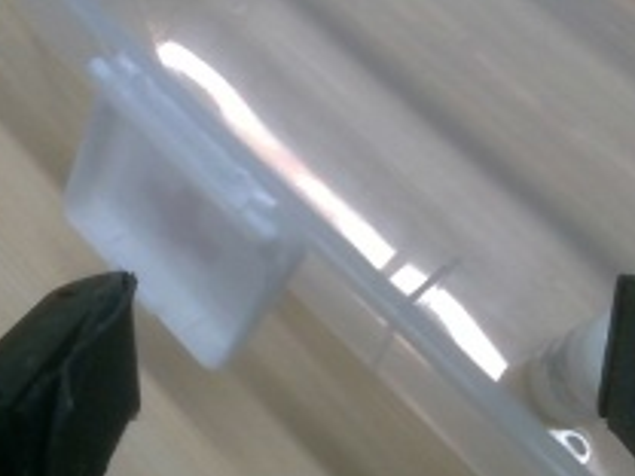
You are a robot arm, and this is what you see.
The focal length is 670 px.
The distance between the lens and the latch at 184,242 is 18.1 centimeters.
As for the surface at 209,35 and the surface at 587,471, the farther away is the surface at 209,35.
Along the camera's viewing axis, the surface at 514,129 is 26.5 centimeters out.
